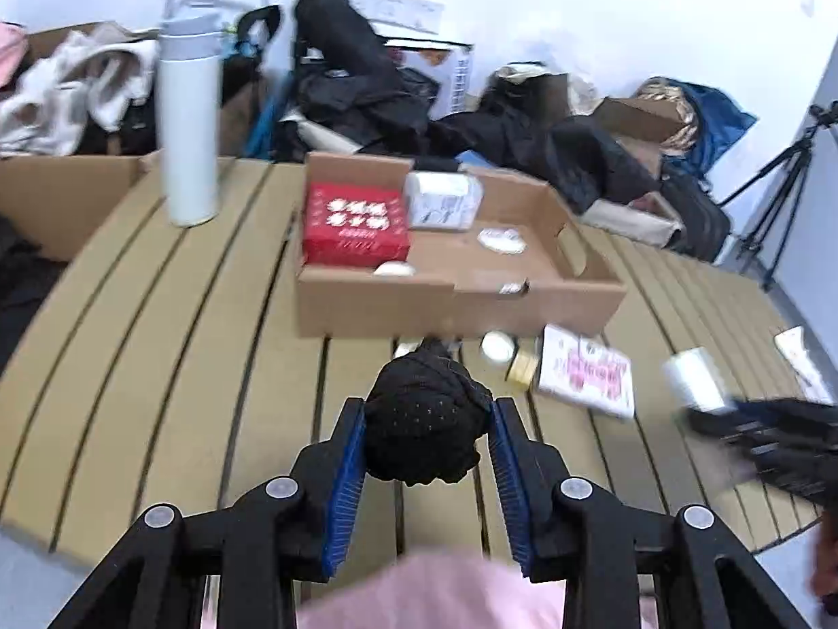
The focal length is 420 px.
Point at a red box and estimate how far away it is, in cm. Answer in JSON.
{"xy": [355, 224], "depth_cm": 41.9}
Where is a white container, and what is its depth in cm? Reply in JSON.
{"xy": [442, 200], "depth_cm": 46.1}
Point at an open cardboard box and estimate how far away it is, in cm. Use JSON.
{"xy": [465, 305], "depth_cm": 35.1}
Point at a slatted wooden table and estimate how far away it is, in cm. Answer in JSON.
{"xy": [160, 305], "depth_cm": 32.1}
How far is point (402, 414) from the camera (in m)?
0.111
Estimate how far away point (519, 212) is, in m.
0.549
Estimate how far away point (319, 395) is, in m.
0.307
